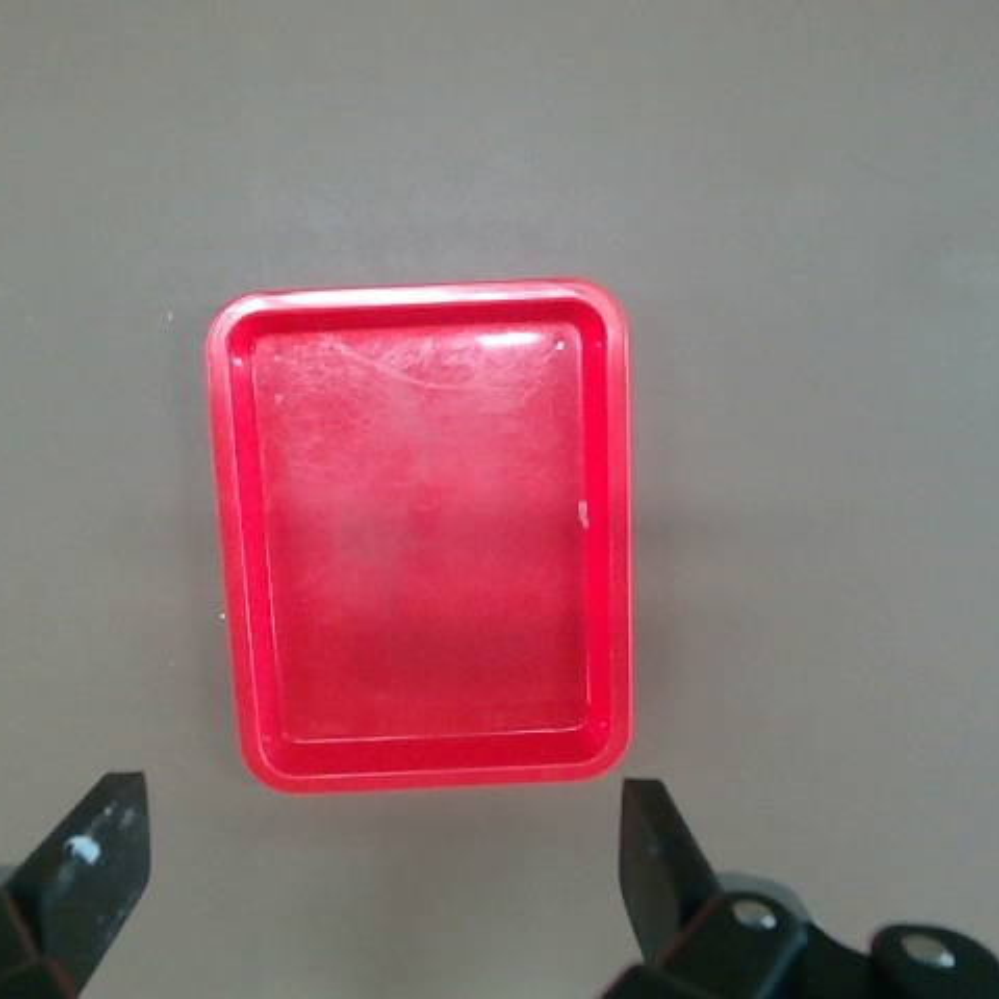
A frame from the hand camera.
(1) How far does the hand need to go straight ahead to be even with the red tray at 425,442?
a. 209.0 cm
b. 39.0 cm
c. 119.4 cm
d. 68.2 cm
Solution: b. 39.0 cm
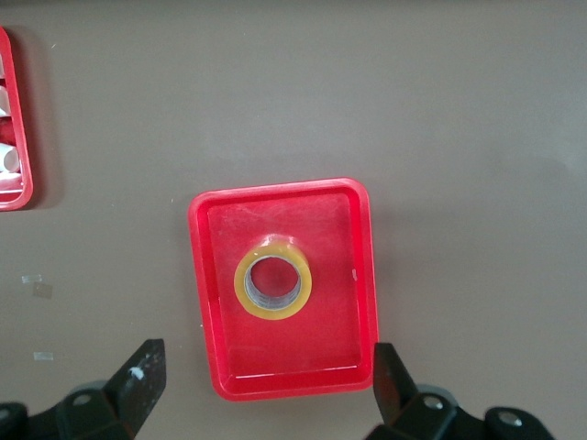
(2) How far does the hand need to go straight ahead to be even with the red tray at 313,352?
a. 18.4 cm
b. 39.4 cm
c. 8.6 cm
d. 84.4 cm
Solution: b. 39.4 cm
